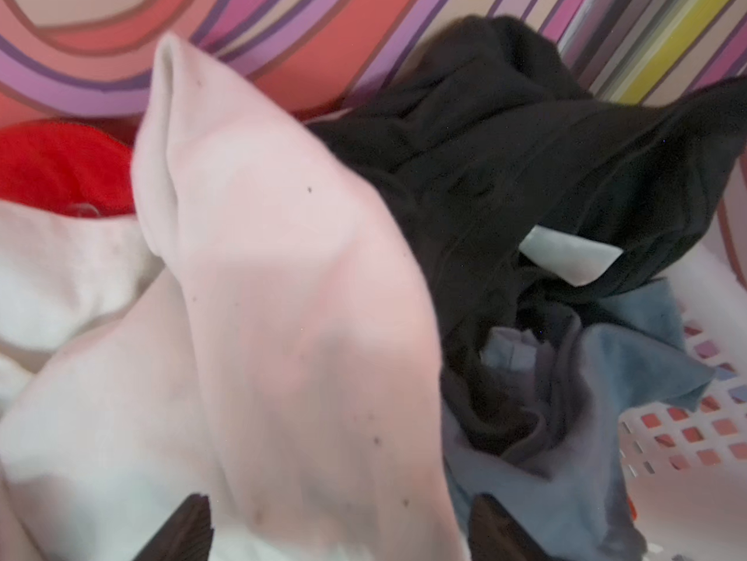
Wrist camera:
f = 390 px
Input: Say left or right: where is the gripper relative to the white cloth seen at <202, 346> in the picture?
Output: Right
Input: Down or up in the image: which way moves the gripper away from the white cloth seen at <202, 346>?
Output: Down
